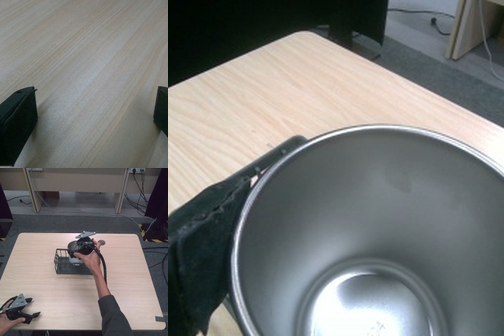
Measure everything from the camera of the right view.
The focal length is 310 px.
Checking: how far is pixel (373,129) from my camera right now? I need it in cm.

about 9.2 cm

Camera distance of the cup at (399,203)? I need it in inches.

about 4.0 in

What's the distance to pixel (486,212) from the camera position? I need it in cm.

about 8.6 cm

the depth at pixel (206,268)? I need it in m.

about 0.066 m

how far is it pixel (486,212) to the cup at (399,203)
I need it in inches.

about 1.1 in

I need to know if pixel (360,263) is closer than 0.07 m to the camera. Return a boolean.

false

